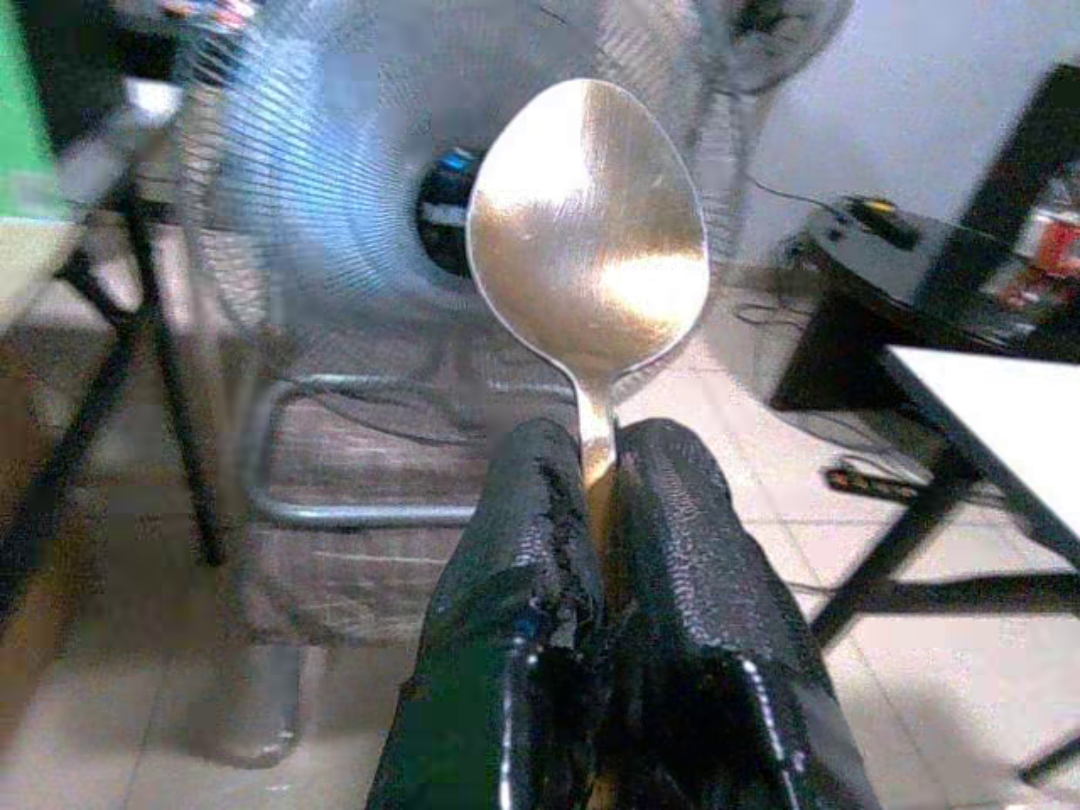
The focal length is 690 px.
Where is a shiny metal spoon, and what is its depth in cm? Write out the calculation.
Position in the image: (589, 230)
Edges: (524, 343), (705, 260)
Span in the image = √((705 − 524)² + (343 − 260)²) = 199 px
Actual span ≈ 3.7 cm
Depth = focal length × actual span ÷ span in the image = 690 × 3.7 ÷ 199 = 12.8 cm
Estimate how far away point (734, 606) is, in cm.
6.0
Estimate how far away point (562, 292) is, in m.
0.12
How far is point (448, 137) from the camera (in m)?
0.47
